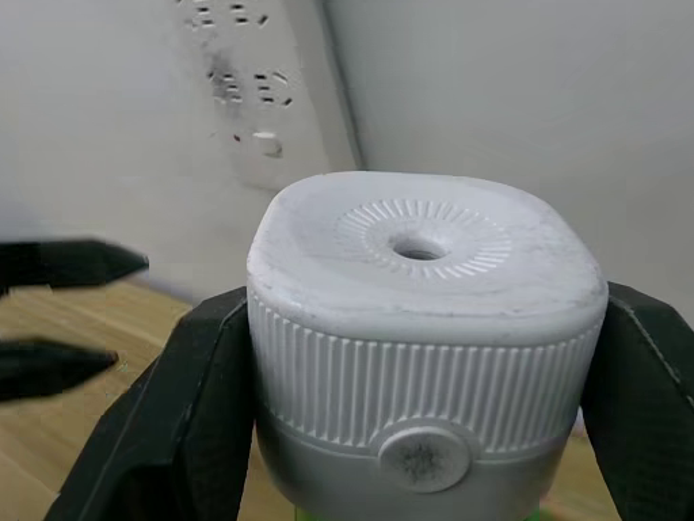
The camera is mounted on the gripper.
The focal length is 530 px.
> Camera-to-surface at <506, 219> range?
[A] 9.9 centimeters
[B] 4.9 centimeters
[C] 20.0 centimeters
[A]
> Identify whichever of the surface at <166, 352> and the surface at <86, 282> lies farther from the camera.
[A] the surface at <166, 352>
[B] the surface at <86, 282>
[B]
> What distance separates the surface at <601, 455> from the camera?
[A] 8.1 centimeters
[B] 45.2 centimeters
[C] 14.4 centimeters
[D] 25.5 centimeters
[A]
